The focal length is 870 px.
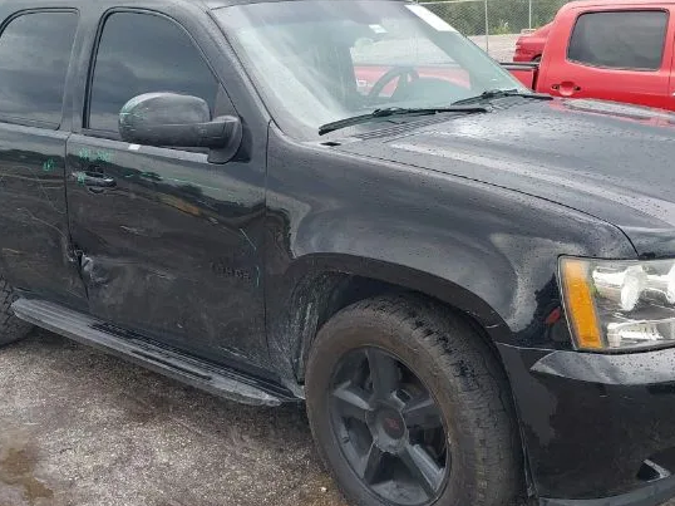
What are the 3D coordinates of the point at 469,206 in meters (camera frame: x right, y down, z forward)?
(0.39, -0.14, 2.55)

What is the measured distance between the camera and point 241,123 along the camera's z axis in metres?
3.17

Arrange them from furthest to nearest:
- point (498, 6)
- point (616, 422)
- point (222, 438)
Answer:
point (498, 6), point (222, 438), point (616, 422)

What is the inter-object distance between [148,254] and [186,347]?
41 cm

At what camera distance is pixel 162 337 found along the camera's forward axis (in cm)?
371

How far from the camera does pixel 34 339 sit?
506 cm

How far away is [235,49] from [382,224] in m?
1.05

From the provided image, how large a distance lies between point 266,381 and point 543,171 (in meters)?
1.37

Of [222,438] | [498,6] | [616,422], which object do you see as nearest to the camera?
[616,422]

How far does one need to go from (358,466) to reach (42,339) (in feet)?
8.80

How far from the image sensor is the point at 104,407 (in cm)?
415

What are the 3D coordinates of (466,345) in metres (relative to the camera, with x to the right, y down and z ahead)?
(0.39, 0.28, 2.63)

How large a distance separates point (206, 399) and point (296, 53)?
1.73 meters

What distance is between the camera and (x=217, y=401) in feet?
13.7

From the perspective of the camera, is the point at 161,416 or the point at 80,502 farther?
the point at 161,416

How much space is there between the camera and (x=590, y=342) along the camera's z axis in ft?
7.90

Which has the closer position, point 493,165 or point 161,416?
point 493,165

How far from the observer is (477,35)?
2323cm

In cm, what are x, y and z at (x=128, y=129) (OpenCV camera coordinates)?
(-73, -43, 308)

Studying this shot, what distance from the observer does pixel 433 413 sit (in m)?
2.78

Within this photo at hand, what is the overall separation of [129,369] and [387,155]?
7.58 feet

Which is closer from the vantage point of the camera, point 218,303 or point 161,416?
point 218,303

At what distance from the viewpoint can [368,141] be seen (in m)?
3.04
